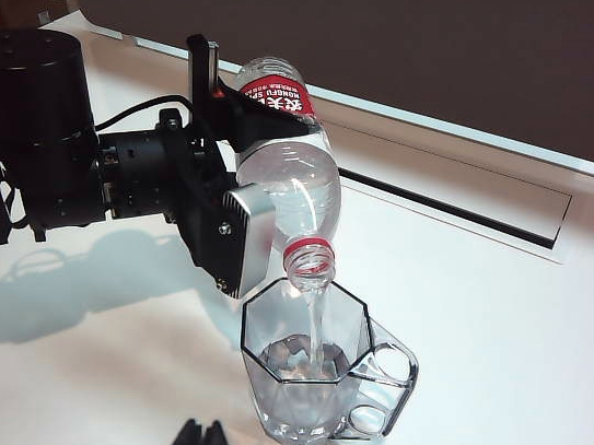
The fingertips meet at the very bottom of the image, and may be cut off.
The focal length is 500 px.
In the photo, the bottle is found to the right of the gripper.
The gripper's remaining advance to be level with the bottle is 229 millimetres.
